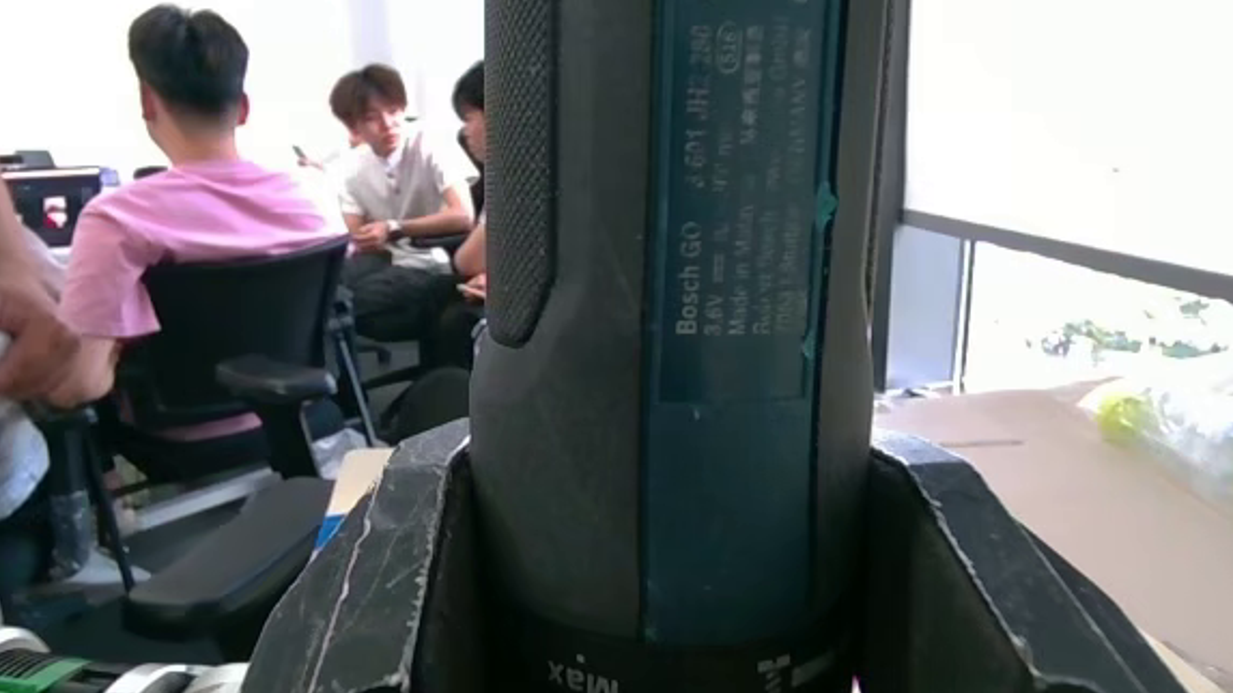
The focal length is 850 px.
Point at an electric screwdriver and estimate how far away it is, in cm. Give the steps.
Location: (672, 394)
Edges: (486, 339), (867, 350)
Span in the image = √((867 - 486)² + (350 - 339)²) = 381 px
True span ≈ 3.2 cm
Depth = focal length · true span / span in the image = 850 · 3.2 / 381 = 7.1 cm
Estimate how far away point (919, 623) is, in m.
0.069
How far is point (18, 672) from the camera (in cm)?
22.1
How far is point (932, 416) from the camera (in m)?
0.613
